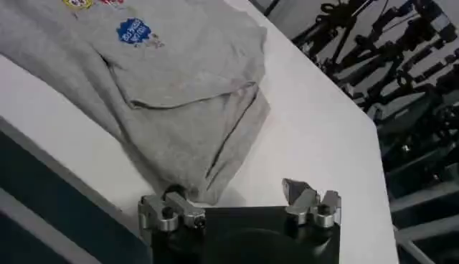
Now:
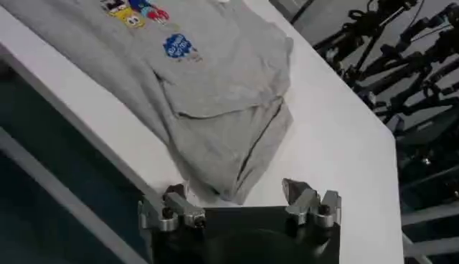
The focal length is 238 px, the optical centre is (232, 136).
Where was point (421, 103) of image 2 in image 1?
[396, 92]
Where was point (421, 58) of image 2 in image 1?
[393, 47]
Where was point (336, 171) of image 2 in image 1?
[320, 161]
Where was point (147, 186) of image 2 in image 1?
[91, 191]
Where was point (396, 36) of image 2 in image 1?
[368, 27]
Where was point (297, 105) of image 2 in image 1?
[274, 93]
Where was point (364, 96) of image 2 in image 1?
[342, 87]
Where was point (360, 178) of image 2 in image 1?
[345, 167]
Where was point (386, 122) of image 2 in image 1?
[365, 111]
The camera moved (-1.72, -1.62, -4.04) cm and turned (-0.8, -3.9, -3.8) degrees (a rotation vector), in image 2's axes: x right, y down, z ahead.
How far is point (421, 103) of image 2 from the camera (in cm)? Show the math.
Same point in image 1: (396, 92)
Lens distortion: small
Without the rotation = (396, 92) rotated by (0.8, 3.9, 3.8) degrees = (424, 98)
Disparity in y = 98 - 103 = -5 px, too small to triangulate
Estimated depth ≈ 116.9 cm
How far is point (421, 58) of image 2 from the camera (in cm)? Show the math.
Same point in image 1: (393, 47)
Lens distortion: small
Without the rotation = (393, 47) rotated by (0.8, 3.9, 3.8) degrees = (425, 51)
Disparity in y = 51 - 58 = -7 px, too small to triangulate
Estimated depth ≈ 97.8 cm
